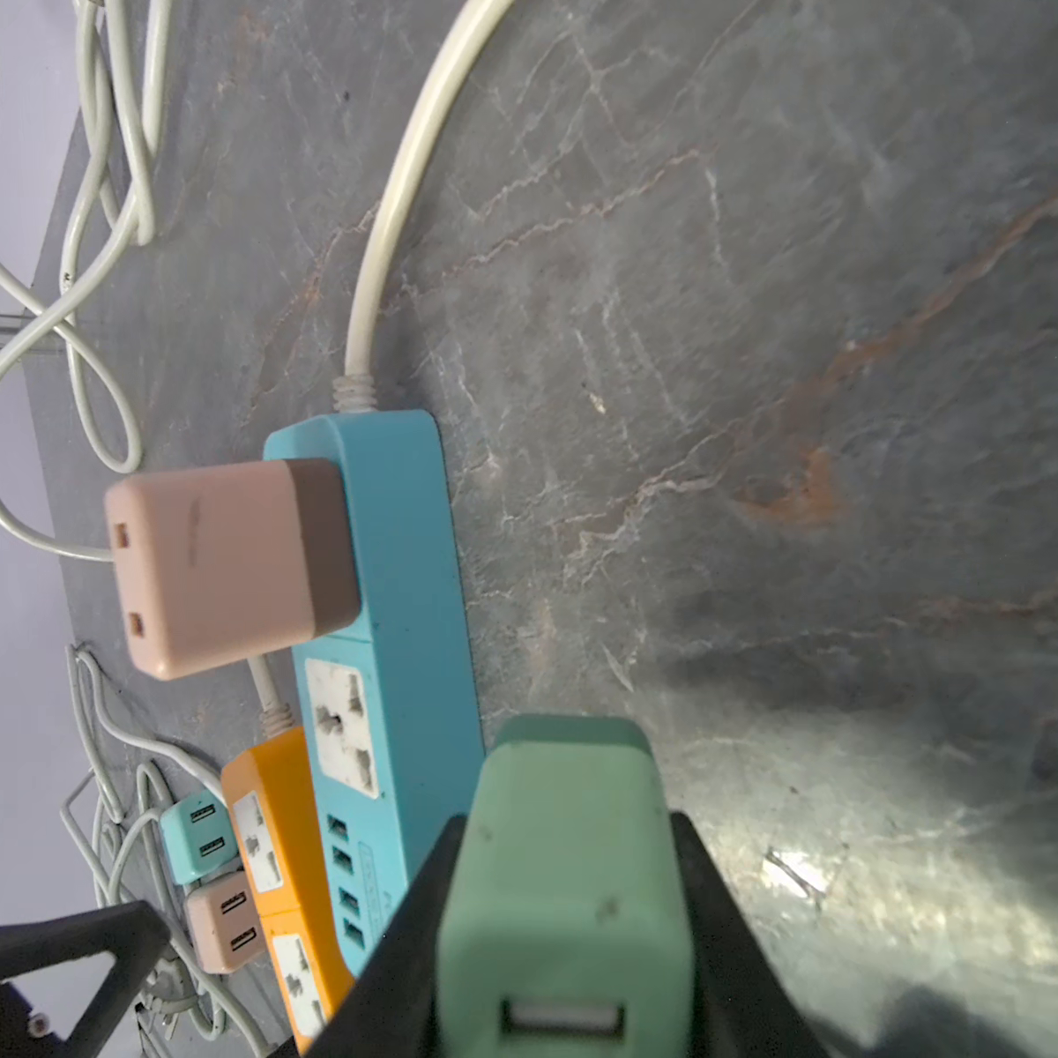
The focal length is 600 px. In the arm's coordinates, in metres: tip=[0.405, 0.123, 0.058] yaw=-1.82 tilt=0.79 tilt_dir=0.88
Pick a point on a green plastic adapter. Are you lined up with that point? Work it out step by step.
Green plastic adapter: at (562, 938)
Spot straight below the gripper: (695, 736)
Offset right in the picture ≈ 0.023 m (as if seen from straight overhead; perspective puts the point's pixel left of the landing spot)
Offset up in the picture ≈ 0.015 m (as if seen from straight overhead; perspective puts the point's pixel below the landing spot)
Picture right, in the arm's axes = (cos(yaw), sin(yaw)) = (cos(-1.82), sin(-1.82)) = (-0.247, -0.969)
Picture up, in the arm's axes = (-sin(yaw), cos(yaw)) = (0.969, -0.247)
Move = offset right · picture right + offset up · picture up = 0.023 · (-0.247, -0.969) + 0.015 · (0.969, -0.247) = (0.009, -0.026) m
New position = tip + move = (0.405, 0.123) + (0.009, -0.026) = (0.414, 0.097) m
Length of the move = √(0.009² + (-0.026)²) = 0.028 m
Lined up (within 0.02 m)? 0.028 ≥ 0.02, so no
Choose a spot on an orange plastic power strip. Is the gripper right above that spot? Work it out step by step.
Orange plastic power strip: at (268, 780)
Spot straight below the gripper: (695, 736)
Offset right in the picture ≈ -0.159 m
Offset up in the picture ≈ -0.063 m
Picture right, in the arm's axes = (cos(yaw), sin(yaw)) = (cos(-1.82), sin(-1.82)) = (-0.247, -0.969)
Picture up, in the arm's axes = (-sin(yaw), cos(yaw)) = (0.969, -0.247)
Move = offset right · picture right + offset up · picture up = -0.159 · (-0.247, -0.969) + (-0.063) · (0.969, -0.247) = (-0.022, 0.170) m
New position = tip + move = (0.405, 0.123) + (-0.022, 0.170) = (0.383, 0.293) m
Length of the move = √((-0.022)² + 0.170²) = 0.171 m
Lined up (within 0.02 m)? 0.171 ≥ 0.02, so no
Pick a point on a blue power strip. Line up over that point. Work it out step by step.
Blue power strip: at (386, 685)
Spot straight below the gripper: (695, 736)
Offset right in the picture ≈ -0.074 m
Offset up in the picture ≈ -0.002 m
Picture right, in the arm's axes = (cos(yaw), sin(yaw)) = (cos(-1.82), sin(-1.82)) = (-0.247, -0.969)
Picture up, in the arm's axes = (-sin(yaw), cos(yaw)) = (0.969, -0.247)
Move = offset right · picture right + offset up · picture up = -0.074 · (-0.247, -0.969) + (-0.002) · (0.969, -0.247) = (0.016, 0.072) m
New position = tip + move = (0.405, 0.123) + (0.016, 0.072) = (0.421, 0.195) m
Length of the move = √(0.016² + 0.072²) = 0.074 m
Lined up before the move (within 0.02 m)? 0.074 ≥ 0.02, so no
